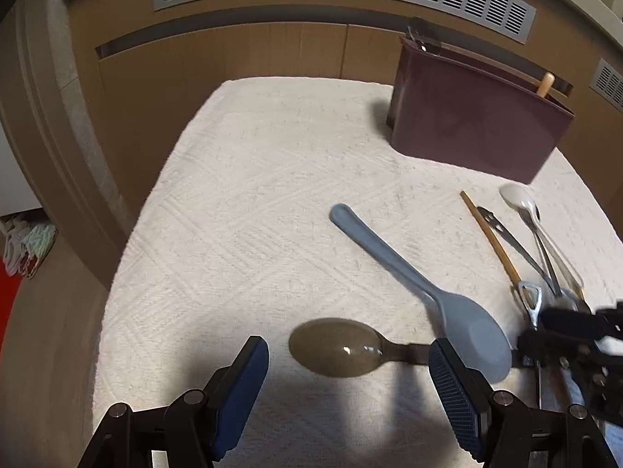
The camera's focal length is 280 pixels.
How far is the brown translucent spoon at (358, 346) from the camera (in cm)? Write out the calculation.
Real size ≈ 2.9 cm
Opposite edges: (357, 376), (360, 322)
Apparent size = √((360 - 357)² + (376 - 322)²) = 54 px
Depth = focal length × real size / apparent size = 280 × 2.9 / 54 = 15.0 cm
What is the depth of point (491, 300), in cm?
17.3
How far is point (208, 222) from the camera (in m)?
0.178
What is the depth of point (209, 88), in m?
0.358
